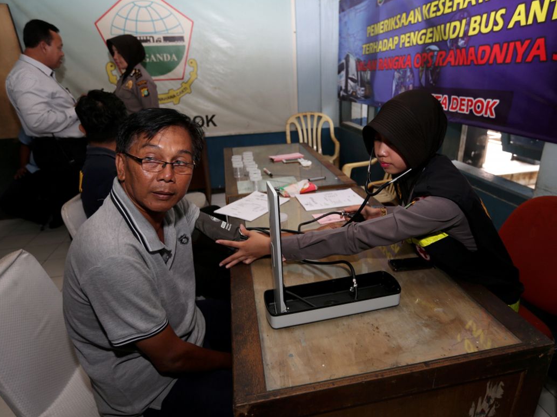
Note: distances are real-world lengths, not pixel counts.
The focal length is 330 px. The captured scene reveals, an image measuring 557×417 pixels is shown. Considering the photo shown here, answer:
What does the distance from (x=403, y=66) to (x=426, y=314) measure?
2303 mm

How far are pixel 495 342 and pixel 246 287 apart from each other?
66 cm

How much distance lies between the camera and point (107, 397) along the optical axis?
940 millimetres

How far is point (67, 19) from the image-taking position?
11.5 ft

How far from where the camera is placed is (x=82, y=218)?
4.74 ft

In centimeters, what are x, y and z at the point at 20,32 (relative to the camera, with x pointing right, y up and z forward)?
(-261, 179, 352)

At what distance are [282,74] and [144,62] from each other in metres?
1.54

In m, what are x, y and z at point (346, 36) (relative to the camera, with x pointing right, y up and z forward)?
(0.76, 1.91, 3.67)

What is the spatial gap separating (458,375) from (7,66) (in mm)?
4344

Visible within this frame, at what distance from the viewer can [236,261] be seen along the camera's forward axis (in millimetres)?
1141

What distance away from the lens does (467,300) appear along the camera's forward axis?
0.90 meters

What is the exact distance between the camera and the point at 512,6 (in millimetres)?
1516

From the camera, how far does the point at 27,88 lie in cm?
258

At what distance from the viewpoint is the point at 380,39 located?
2.95 metres

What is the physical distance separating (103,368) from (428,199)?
1.02 meters

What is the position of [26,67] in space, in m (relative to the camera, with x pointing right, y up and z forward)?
(-1.90, 1.07, 2.61)

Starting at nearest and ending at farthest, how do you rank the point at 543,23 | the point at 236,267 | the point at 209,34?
the point at 236,267, the point at 543,23, the point at 209,34

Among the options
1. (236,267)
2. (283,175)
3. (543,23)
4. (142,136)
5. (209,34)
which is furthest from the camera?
(209,34)

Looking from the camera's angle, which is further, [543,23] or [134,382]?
[543,23]

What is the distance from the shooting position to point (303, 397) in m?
0.66

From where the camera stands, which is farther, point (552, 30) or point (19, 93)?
point (19, 93)

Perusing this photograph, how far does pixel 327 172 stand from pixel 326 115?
2.16m

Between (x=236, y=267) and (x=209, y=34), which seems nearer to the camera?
(x=236, y=267)
